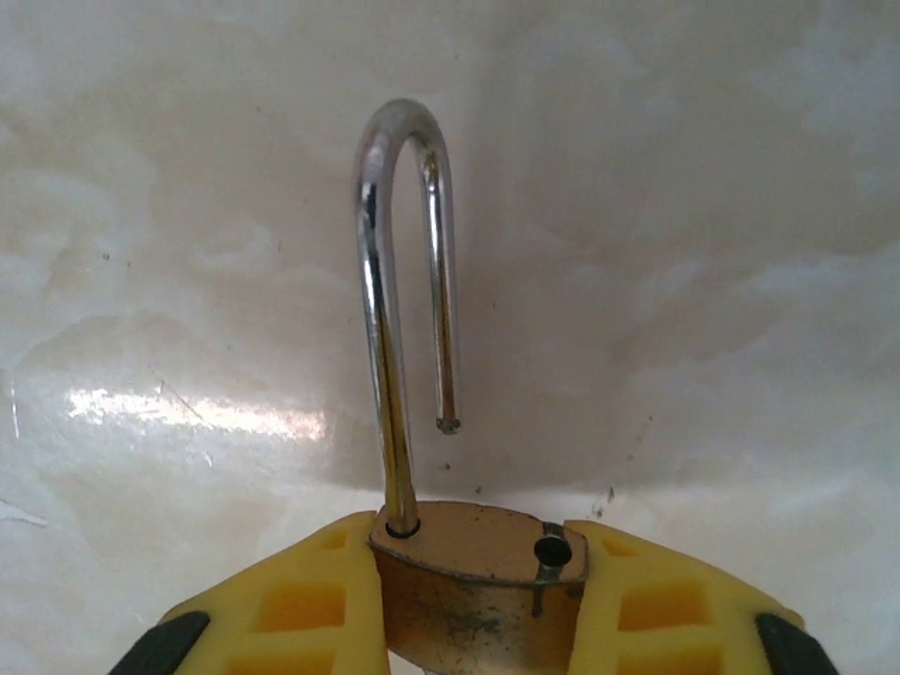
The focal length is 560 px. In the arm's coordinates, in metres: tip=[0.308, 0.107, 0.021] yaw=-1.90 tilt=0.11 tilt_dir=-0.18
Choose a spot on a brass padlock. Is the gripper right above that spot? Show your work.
Brass padlock: pixel (471, 577)
Where the gripper would land: (454, 502)
Error right in the picture ≈ 0.003 m
Error up in the picture ≈ 0.014 m (measured in the arm's xy plane; from this camera angle, the point appears below the landing spot)
Picture right, in the arm's axes = (cos(yaw), sin(yaw)) = (cos(-1.90), sin(-1.90)) = (-0.323, -0.946)
Picture up, in the arm's axes = (-sin(yaw), cos(yaw)) = (0.946, -0.323)
Move = error right * picture right + error up * picture up = 0.003 * (-0.323, -0.946) + 0.014 * (0.946, -0.323) = (0.012, -0.007) m
Goal = tip + move = (0.308, 0.107) + (0.012, -0.007) = (0.320, 0.100) m
Distance to move = sqrt(0.012^2 + (-0.007)^2) = 0.014 m
Lined up (within 0.02 m)? 0.014 < 0.02, so yes
